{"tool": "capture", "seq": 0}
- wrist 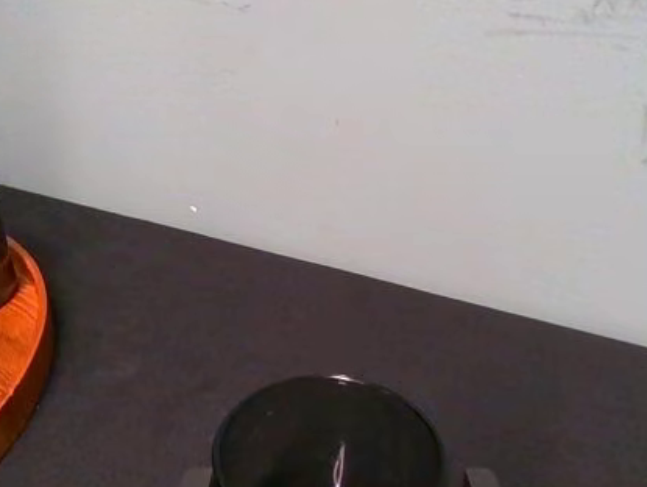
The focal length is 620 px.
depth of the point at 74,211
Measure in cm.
about 46.3 centimeters
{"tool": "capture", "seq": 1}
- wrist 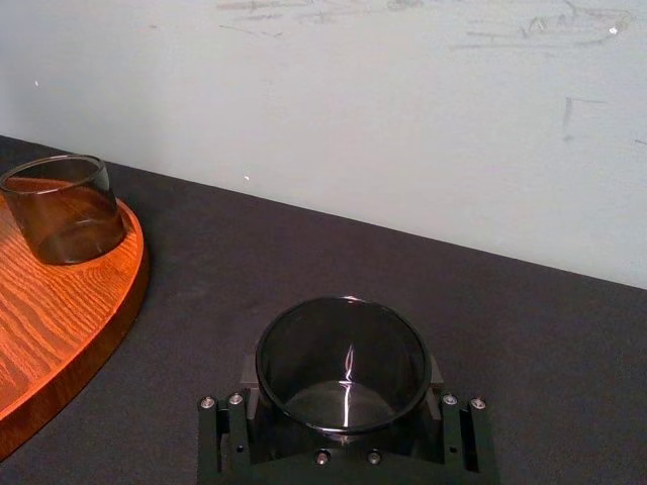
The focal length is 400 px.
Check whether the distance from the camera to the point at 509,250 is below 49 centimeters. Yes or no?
yes
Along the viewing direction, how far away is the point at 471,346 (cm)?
about 23.8 centimeters
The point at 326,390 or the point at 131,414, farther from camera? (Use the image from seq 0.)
the point at 131,414
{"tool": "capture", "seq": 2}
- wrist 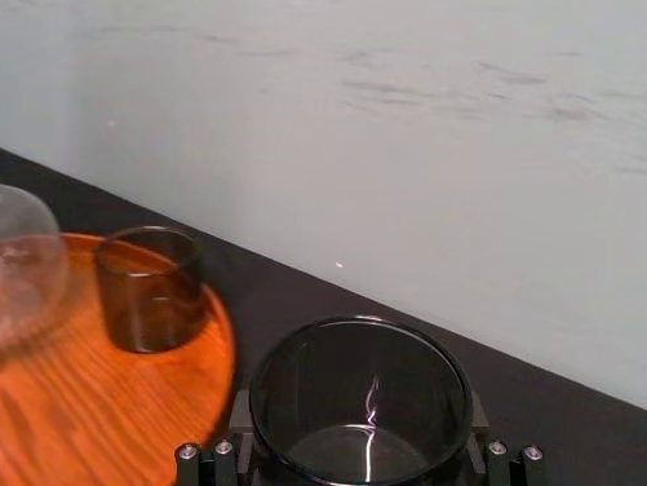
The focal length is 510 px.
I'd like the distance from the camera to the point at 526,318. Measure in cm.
about 35.7 centimeters
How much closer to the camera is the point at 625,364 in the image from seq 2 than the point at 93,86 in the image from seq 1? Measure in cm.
10.3 centimeters
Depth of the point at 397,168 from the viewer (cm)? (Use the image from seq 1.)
about 32.5 centimeters
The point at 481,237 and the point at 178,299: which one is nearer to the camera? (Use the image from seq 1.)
the point at 178,299
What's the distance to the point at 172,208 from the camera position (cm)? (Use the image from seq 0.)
about 43.5 centimeters
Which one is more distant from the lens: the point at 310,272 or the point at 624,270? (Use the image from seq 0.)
the point at 310,272
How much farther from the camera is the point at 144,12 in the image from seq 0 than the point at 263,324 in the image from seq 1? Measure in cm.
13.0 centimeters
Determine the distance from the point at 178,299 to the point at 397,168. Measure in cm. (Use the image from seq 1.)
about 19.5 centimeters
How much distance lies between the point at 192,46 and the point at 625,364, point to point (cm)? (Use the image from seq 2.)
about 42.3 centimeters
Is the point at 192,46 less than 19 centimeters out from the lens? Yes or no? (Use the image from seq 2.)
no
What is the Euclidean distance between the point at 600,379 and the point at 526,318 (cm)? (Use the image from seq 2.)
about 6.3 centimeters
